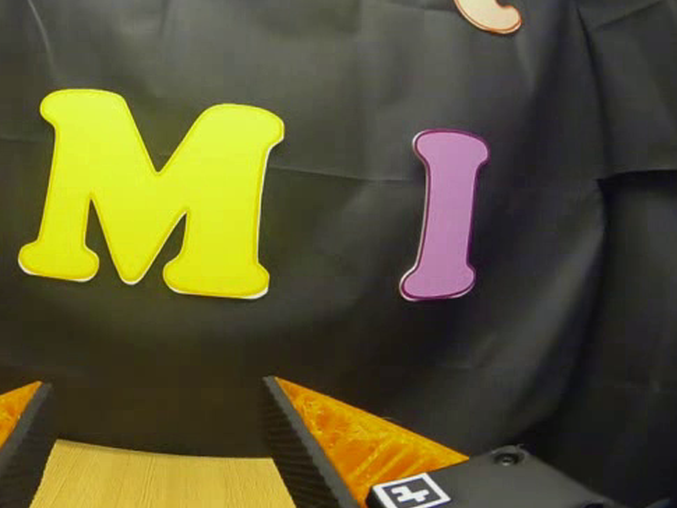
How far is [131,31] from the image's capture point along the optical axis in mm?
530

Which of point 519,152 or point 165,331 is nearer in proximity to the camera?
point 165,331

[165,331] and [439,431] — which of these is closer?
[165,331]

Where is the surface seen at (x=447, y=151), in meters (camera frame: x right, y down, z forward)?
(0.196, -0.184, 0.735)

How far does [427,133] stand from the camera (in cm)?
72.0

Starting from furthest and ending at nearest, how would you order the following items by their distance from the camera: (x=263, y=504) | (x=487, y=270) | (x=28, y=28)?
1. (x=487, y=270)
2. (x=263, y=504)
3. (x=28, y=28)

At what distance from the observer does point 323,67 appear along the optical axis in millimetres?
650

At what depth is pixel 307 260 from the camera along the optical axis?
0.662 meters

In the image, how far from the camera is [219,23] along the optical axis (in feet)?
1.918

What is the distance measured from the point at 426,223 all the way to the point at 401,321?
180 mm

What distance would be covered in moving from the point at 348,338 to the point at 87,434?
450 mm

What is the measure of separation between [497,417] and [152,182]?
2.848 ft

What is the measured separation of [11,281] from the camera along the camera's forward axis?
0.495 meters

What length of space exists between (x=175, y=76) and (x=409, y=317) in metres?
0.568

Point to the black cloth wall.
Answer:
(588,91)

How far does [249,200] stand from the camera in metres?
0.615

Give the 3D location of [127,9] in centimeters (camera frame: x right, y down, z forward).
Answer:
(-29.3, -42.7, 52.4)

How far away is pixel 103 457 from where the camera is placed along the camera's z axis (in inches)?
23.15
